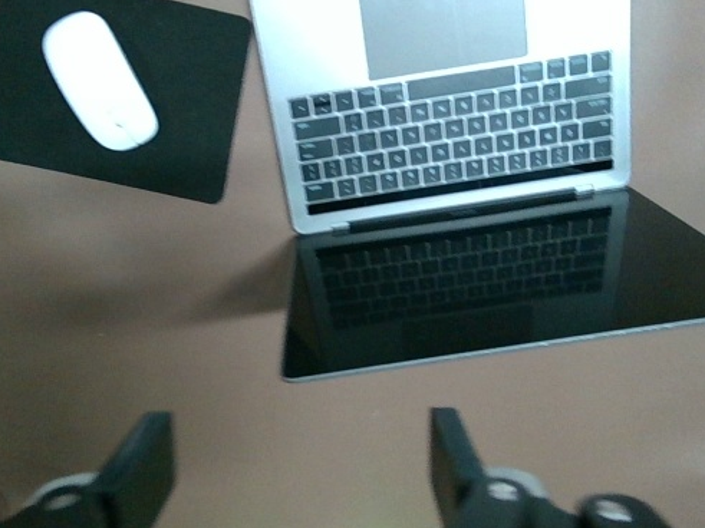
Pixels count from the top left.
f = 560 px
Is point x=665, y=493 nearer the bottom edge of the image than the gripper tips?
Yes.
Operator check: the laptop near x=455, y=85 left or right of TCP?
Right, as far as I can tell.
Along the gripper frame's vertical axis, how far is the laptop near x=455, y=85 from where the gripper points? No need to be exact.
Move the gripper 149mm up.
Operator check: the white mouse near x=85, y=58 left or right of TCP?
Left, as far as I can tell.
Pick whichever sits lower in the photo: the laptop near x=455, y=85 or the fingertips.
The fingertips are lower in the photo.
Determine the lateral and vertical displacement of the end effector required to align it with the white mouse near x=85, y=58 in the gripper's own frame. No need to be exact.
Shift 190mm to the left and 167mm up.
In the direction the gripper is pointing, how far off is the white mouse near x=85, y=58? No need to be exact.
The white mouse near x=85, y=58: 290mm.
